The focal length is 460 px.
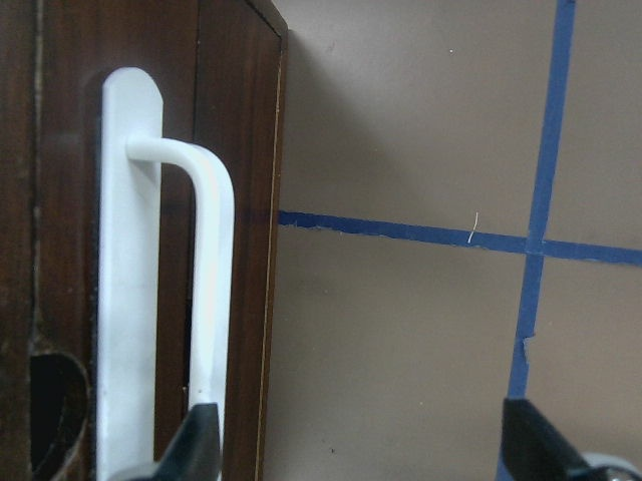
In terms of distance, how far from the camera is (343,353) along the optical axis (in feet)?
1.002

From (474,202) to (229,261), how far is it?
180mm

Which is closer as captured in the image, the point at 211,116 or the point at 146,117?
the point at 146,117

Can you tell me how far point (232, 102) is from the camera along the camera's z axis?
0.752 feet

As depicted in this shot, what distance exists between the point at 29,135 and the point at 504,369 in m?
0.269

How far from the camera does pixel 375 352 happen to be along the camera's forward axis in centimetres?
30.0

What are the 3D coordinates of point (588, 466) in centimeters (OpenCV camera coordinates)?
(6.3, 5.5, 11.1)

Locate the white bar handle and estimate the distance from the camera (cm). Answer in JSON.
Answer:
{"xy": [215, 261], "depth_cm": 14.2}

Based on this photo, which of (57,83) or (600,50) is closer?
(57,83)

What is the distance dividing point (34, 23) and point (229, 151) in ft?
0.384

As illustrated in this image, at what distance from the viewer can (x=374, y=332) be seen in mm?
300

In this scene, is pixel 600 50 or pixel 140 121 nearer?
pixel 140 121

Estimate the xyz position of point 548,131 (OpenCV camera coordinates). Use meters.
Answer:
(0.128, -0.061, 0.267)

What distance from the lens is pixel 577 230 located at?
26.7cm

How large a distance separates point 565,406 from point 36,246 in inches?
11.22

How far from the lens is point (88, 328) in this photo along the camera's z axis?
5.61 inches

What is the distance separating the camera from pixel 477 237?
0.920 ft

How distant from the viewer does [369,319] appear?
0.983ft
